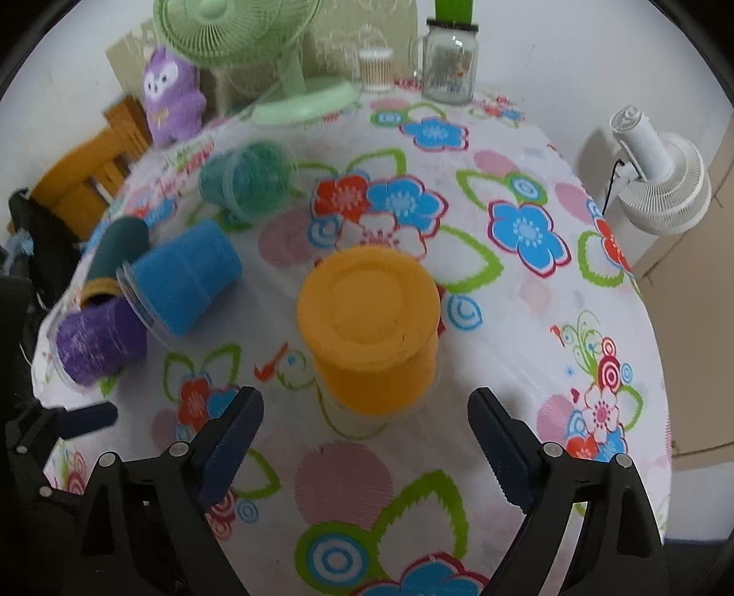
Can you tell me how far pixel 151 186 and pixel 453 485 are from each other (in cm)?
51.2

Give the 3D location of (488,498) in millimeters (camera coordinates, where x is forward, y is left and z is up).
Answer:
(130, -74, -110)

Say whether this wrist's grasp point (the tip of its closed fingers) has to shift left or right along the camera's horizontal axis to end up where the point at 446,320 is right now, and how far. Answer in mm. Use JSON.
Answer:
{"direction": "right", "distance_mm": 53}

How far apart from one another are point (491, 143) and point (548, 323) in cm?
23.6

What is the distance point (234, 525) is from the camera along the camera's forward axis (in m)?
0.131

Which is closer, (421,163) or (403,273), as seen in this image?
(403,273)

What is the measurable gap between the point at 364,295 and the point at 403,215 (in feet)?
0.480

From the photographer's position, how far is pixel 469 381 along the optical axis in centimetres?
16.3

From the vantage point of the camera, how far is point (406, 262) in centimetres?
10.6

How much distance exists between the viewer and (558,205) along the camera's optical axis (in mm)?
223

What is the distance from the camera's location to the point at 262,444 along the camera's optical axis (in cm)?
15.6

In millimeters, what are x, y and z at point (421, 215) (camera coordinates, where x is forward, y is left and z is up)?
(222, -48, 81)

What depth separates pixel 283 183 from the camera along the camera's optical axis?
0.779ft

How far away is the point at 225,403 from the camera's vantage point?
16.9 centimetres

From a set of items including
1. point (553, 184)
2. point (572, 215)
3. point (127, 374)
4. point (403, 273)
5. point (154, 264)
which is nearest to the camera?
point (403, 273)

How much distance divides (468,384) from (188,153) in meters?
0.489

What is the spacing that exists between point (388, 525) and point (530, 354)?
0.140 metres

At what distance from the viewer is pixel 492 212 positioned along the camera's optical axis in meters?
0.220

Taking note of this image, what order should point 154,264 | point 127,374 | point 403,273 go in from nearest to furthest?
point 403,273
point 154,264
point 127,374

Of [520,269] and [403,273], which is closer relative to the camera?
[403,273]

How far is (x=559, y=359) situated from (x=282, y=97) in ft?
1.575

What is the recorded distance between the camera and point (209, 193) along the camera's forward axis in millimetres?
213

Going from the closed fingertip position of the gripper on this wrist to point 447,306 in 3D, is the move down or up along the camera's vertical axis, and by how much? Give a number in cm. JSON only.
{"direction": "up", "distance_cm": 4.2}

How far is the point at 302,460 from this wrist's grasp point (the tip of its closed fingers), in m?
0.068

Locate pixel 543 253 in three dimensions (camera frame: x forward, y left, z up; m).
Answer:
(0.199, -0.150, 0.050)

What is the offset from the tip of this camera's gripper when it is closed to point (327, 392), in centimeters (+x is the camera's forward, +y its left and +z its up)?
(3.9, 2.4, -1.2)
